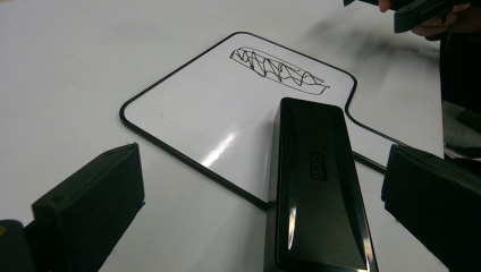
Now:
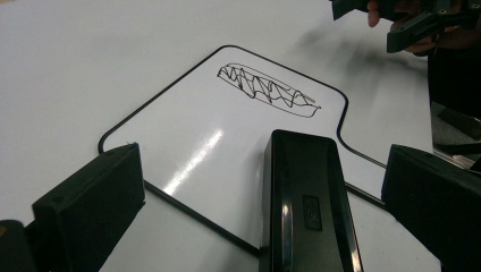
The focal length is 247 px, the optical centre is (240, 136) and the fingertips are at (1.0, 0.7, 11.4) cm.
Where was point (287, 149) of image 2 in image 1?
[295, 112]
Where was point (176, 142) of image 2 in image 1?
[191, 111]
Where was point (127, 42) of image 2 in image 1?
[145, 28]
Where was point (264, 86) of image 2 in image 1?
[275, 67]
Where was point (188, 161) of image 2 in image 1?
[203, 127]
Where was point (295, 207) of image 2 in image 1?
[301, 161]
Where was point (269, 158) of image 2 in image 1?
[278, 122]
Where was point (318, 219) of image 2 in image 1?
[323, 171]
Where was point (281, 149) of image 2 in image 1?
[289, 112]
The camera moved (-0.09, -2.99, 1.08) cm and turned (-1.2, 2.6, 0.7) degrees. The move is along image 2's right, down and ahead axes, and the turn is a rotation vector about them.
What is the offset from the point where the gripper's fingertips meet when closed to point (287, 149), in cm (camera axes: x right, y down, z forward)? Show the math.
Same point in image 1: (295, 112)
Lens distortion: small
Without the rotation = (295, 112) rotated by (1.2, -2.6, -0.7) degrees = (283, 106)
Shift in y = 106 - 149 = -43 px
Pixels from centre = 106 - 136 = -30 px
Depth = (focal length * move down - pixels from centre * move ahead) / shift = (247 * (-2.99) - (-30) * 1.08) / (-43) = (-738.53 - (-32.4)) / (-43) = -706.13 / (-43) = 16.4 cm
Right of the camera = (x - centre x) * depth / focal length = (287 - 240) * 16.4 / 247 = 3.1 cm
Down from the camera = (y - centre y) * depth / focal length = (149 - 136) * 16.4 / 247 = 0.9 cm
From the fingertips = (right, down, depth) - fingertips = (3.1, 0.9, 16.4) - (1.0, 0.7, 11.4) = (2.1, 0.2, 5.0) cm
Between the fingers? no
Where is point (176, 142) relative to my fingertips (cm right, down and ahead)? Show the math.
Same point in image 1: (191, 111)
Lens distortion: small
Without the rotation = (191, 111) rotated by (1.2, -2.6, -0.7) degrees = (179, 106)
Shift in y = 106 - 142 = -36 px
Pixels from centre = 106 - 136 = -30 px
Depth = (focal length * move down - pixels from centre * move ahead) / shift = (247 * (-2.99) - (-30) * 1.08) / (-36) = (-738.53 - (-32.4)) / (-36) = -706.13 / (-36) = 19.6 cm
Right of the camera = (x - centre x) * depth / focal length = (176 - 240) * 19.6 / 247 = -5.1 cm
Down from the camera = (y - centre y) * depth / focal length = (142 - 136) * 19.6 / 247 = 0.5 cm
From the fingertips = (right, down, depth) - fingertips = (-5.1, 0.5, 19.6) - (1.0, 0.7, 11.4) = (-6.1, -0.2, 8.2) cm
Between the fingers? no
